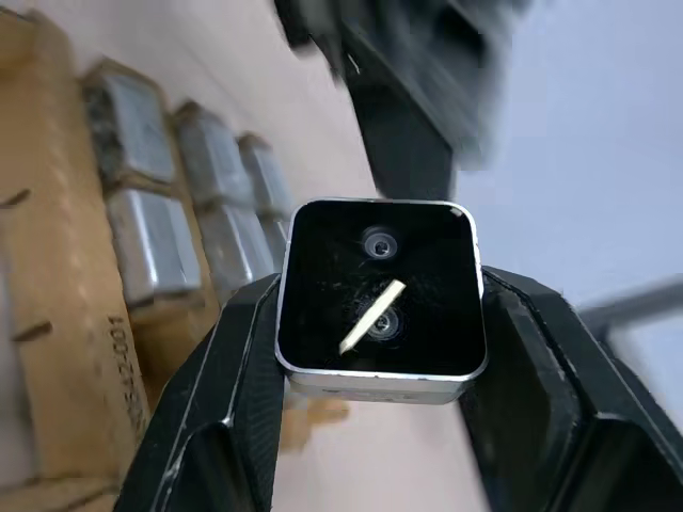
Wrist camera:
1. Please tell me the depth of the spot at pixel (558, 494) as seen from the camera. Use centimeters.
Roughly 5.9 cm.
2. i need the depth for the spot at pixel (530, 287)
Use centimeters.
Roughly 8.2 cm.
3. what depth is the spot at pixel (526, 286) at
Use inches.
Roughly 3.3 in.
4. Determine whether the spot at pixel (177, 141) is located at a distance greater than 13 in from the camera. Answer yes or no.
No.
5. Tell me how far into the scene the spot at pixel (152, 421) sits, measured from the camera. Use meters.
Roughly 0.060 m.
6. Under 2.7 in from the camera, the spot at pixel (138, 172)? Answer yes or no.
No.
